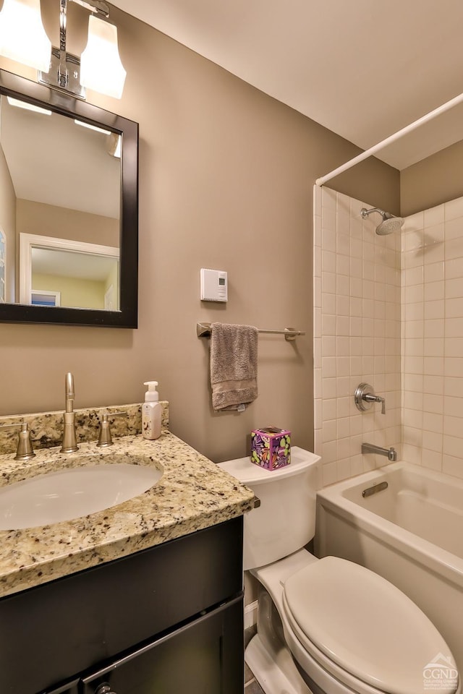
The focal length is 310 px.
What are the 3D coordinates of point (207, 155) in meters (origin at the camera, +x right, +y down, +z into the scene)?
(-0.10, -0.76, 1.25)

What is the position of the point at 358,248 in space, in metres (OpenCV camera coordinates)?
(0.71, -0.56, 1.76)

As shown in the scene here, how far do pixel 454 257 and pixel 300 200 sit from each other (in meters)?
0.96

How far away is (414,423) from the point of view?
1.93 meters

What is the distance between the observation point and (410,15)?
1.09 metres

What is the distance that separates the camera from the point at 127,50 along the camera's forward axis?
108 centimetres

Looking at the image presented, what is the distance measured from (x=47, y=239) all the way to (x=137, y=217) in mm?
288

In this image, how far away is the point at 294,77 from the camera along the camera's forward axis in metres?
1.34

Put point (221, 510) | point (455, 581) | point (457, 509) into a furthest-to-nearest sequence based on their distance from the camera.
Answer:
point (457, 509) > point (455, 581) > point (221, 510)

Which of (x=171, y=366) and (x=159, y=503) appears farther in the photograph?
(x=171, y=366)

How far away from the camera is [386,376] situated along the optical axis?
191 cm

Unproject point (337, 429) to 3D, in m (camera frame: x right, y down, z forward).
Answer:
(0.56, 0.43, 1.64)

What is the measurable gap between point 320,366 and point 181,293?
81cm

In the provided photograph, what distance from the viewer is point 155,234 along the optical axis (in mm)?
1128

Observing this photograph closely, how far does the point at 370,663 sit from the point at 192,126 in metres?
1.75

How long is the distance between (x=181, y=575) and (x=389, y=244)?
2.04 metres

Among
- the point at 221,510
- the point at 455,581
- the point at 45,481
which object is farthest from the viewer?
the point at 455,581

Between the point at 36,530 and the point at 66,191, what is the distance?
92 cm

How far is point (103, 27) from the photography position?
0.96m

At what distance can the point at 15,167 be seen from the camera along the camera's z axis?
0.90 m

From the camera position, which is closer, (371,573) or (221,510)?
(221,510)

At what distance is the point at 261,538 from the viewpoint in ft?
3.64

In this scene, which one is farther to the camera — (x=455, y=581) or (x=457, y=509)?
(x=457, y=509)
